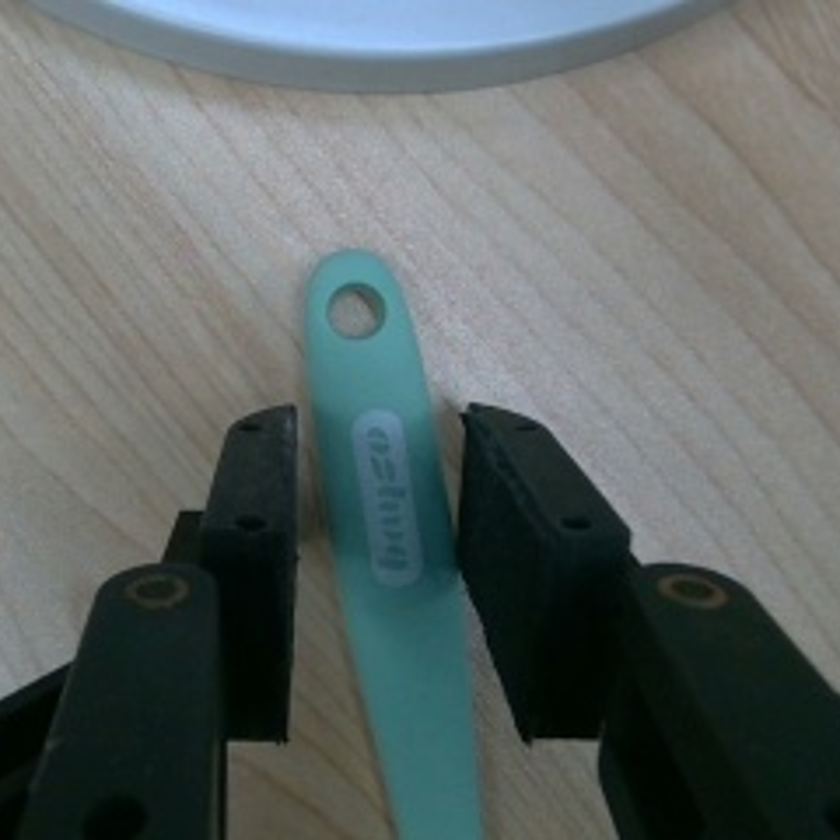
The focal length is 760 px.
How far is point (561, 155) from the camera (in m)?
0.11
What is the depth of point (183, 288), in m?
0.11
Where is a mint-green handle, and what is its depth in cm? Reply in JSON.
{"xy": [365, 379], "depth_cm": 10.8}
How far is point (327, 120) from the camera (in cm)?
11.0
